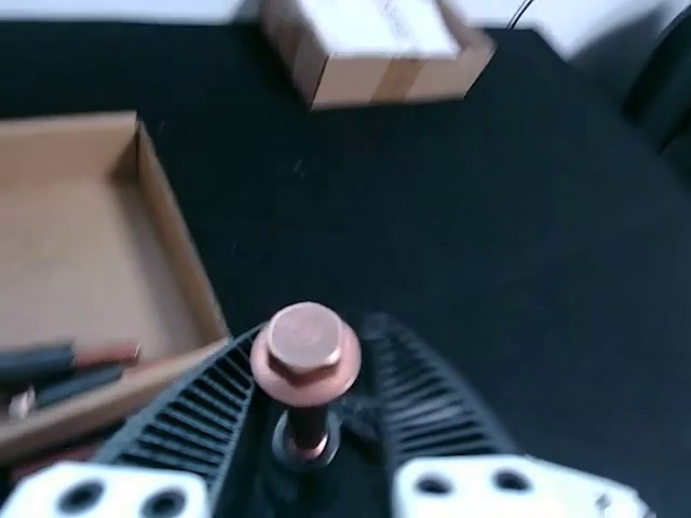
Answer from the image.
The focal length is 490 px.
What's the straight distance from the bolt at (x=305, y=348) over to the spot at (x=550, y=335)?
roughly 35.7 cm

Checking: how far is the bolt at (x=305, y=348) from my camera right now?
Looks like 10.0 cm.

Give the 3D distance separating the spot at (x=590, y=413) and the spot at (x=546, y=269).
Just about 13.9 cm.

please estimate depth for the spot at (x=486, y=463)
Maybe 7.8 cm.

The spot at (x=590, y=413) or the spot at (x=174, y=30): which one is farther away from the camera?
Probably the spot at (x=174, y=30).

20 cm — is the spot at (x=303, y=30) closer than that to the camera? Write 1 for yes and 0 for no.
0

